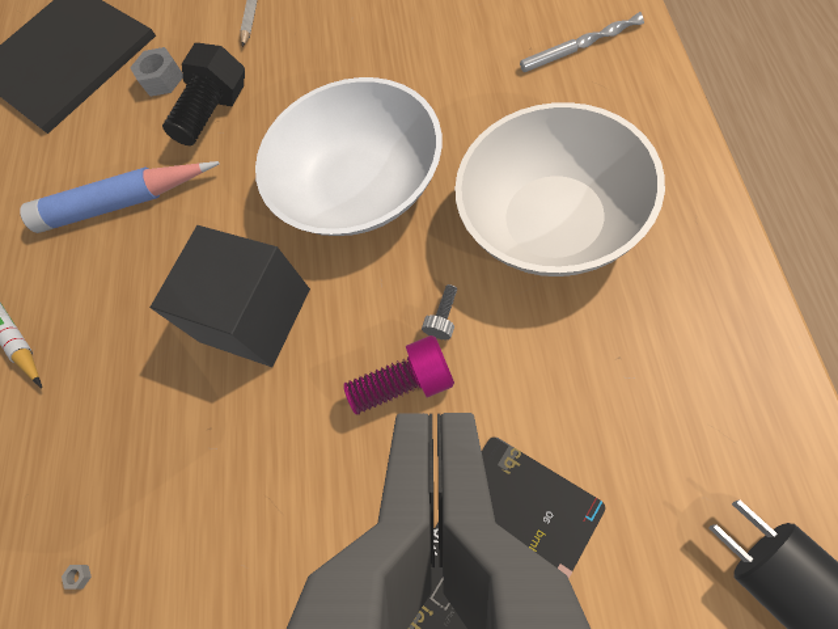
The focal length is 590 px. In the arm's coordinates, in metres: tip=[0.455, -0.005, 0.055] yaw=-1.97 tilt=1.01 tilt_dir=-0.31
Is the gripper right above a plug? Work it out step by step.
Plug: pixel (787, 574)
Spot straight below the gripper: (480, 509)
Gap right in the image ≈ 0.102 m
Gap up in the image ≈ -0.025 m
Image right, in the arm's axes = (cos(yaw), sin(yaw)) = (cos(-1.97), sin(-1.97)) = (-0.389, -0.921)
Image up, in the arm's axes = (-sin(yaw), cos(yaw)) = (0.921, -0.389)
Move = gap right * image right + gap up * image up = 0.102 * (-0.389, -0.921) + (-0.025) * (0.921, -0.389) = (-0.063, -0.084) m
New position = tip + move = (0.455, -0.005) + (-0.063, -0.084) = (0.392, -0.089) m
Length of the move = sqrt((-0.063)^2 + (-0.084)^2) = 0.105 m
Lined up (within 0.02 m)? 0.105 >= 0.02, so no
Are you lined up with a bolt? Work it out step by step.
Bolt: pixel (402, 376)
Spot straight below the gripper: (480, 509)
Gap right in the image ≈ -0.030 m
Gap up in the image ≈ 0.053 m
Image right, in the arm's axes = (cos(yaw), sin(yaw)) = (cos(-1.97), sin(-1.97)) = (-0.389, -0.921)
Image up, in the arm's axes = (-sin(yaw), cos(yaw)) = (0.921, -0.389)
Move = gap right * image right + gap up * image up = -0.030 * (-0.389, -0.921) + 0.053 * (0.921, -0.389) = (0.060, 0.007) m
New position = tip + move = (0.455, -0.005) + (0.060, 0.007) = (0.515, 0.002) m
Length of the move = sqrt(0.060^2 + 0.007^2) = 0.060 m
Lined up (within 0.02 m)? 0.060 >= 0.02, so no
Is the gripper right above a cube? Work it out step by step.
Cube: pixel (233, 295)
Spot straight below the gripper: (480, 509)
Gap right in the image ≈ -0.100 m
Gap up in the image ≈ 0.085 m
Image right, in the arm's axes = (cos(yaw), sin(yaw)) = (cos(-1.97), sin(-1.97)) = (-0.389, -0.921)
Image up, in the arm's axes = (-sin(yaw), cos(yaw)) = (0.921, -0.389)
Move = gap right * image right + gap up * image up = -0.100 * (-0.389, -0.921) + 0.085 * (0.921, -0.389) = (0.117, 0.059) m
New position = tip + move = (0.455, -0.005) + (0.117, 0.059) = (0.572, 0.054) m
Length of the move = sqrt(0.117^2 + 0.059^2) = 0.131 m
Lined up (within 0.02 m)? 0.131 >= 0.02, so no
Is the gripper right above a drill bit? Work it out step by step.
Drill bit: pixel (578, 43)
Spot straight below the gripper: (480, 509)
Gap right in the image ≈ 0.066 m
Gap up in the image ≈ 0.246 m
Image right, in the arm's axes = (cos(yaw), sin(yaw)) = (cos(-1.97), sin(-1.97)) = (-0.389, -0.921)
Image up, in the arm's axes = (-sin(yaw), cos(yaw)) = (0.921, -0.389)
Move = gap right * image right + gap up * image up = 0.066 * (-0.389, -0.921) + 0.246 * (0.921, -0.389) = (0.201, -0.156) m
New position = tip + move = (0.455, -0.005) + (0.201, -0.156) = (0.656, -0.161) m
Length of the move = sqrt(0.201^2 + (-0.156)^2) = 0.254 m
Lined up (within 0.02 m)? 0.254 >= 0.02, so no
